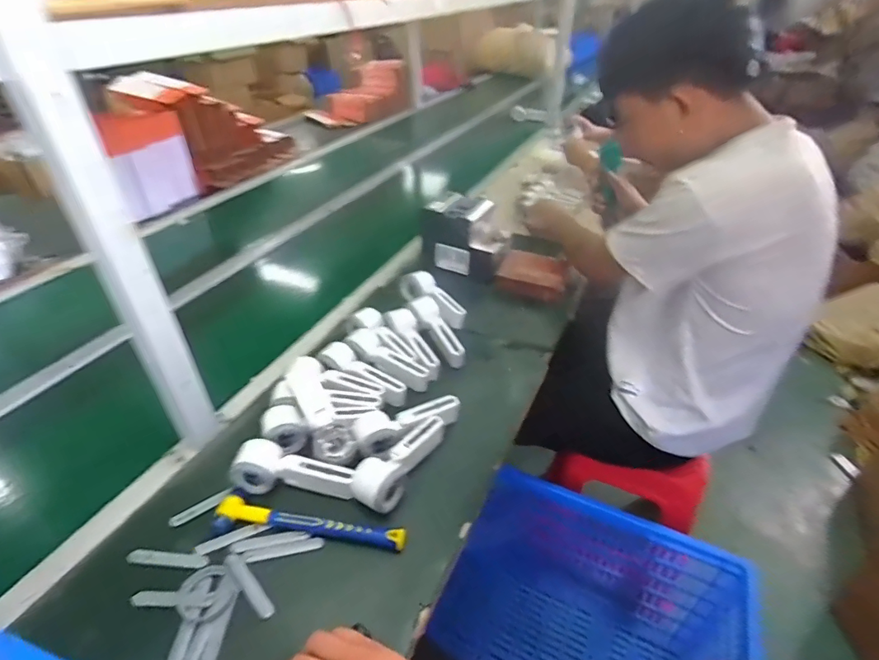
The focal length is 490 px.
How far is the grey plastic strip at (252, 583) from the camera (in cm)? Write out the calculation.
Edge pixels: (229, 554), (270, 617)
Actual span parallel to the image plane ≈ 8.9 cm
Apparent span = √((270 - 229)² + (617 - 554)²) = 75 px
Distance from the camera = focal length · actual span / apparent span = 490 · 8.9 / 75 = 58.1 cm
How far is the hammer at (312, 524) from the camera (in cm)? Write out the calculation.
Edge pixels: (218, 504), (406, 542)
Actual span parallel to the image plane ≈ 24.5 cm
Apparent span = √((406 - 218)² + (542 - 504)²) = 192 px
Distance from the camera = focal length · actual span / apparent span = 490 · 24.5 / 192 = 62.5 cm
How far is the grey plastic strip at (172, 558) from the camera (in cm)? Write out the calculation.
Edge pixels: (127, 555), (209, 563)
Actual span parallel to the image plane ≈ 10.1 cm
Apparent span = √((209 - 127)² + (563 - 555)²) = 82 px
Distance from the camera = focal length · actual span / apparent span = 490 · 10.1 / 82 = 60.4 cm
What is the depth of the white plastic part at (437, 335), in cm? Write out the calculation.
Edge pixels: (416, 298), (461, 367)
Actual span parallel to the image plane ≈ 15.4 cm
Apparent span = √((461 - 416)² + (367 - 298)²) = 82 px
Distance from the camera = focal length · actual span / apparent span = 490 · 15.4 / 82 = 92.0 cm
